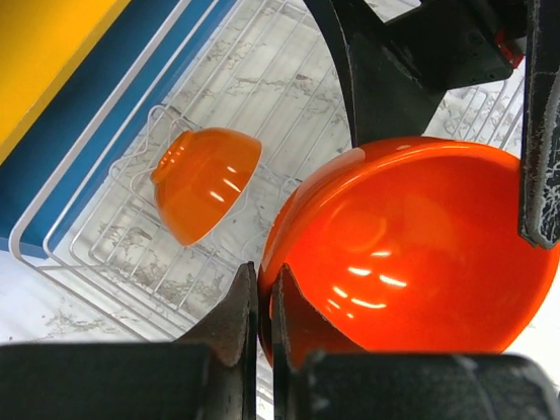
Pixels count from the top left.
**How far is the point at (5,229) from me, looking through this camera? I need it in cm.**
37 cm

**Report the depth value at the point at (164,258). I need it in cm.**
42 cm

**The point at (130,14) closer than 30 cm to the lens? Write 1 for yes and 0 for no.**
0

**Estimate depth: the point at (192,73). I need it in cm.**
47 cm

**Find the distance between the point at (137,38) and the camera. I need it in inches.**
19 in

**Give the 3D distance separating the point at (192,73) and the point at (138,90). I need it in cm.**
7 cm

